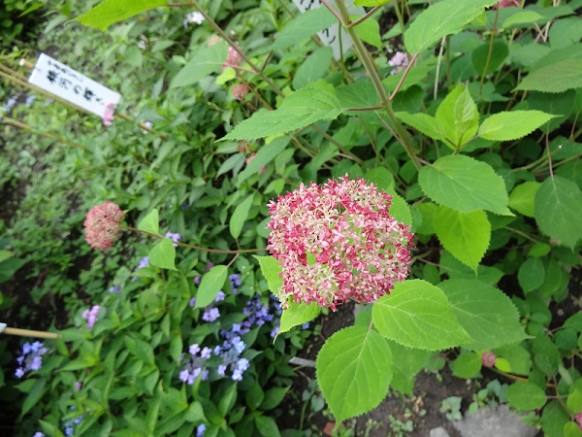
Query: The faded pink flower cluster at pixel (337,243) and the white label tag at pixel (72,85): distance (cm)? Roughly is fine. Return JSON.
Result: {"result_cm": 66}
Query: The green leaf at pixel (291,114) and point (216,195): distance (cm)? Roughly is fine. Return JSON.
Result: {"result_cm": 54}
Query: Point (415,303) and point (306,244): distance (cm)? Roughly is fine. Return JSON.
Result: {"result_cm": 10}
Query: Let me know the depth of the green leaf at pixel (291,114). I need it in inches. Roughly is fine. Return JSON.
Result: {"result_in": 17}
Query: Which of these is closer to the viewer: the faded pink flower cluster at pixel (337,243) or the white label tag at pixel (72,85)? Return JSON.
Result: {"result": "faded pink flower cluster"}
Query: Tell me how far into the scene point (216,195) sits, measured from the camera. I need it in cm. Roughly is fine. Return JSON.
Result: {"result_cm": 96}
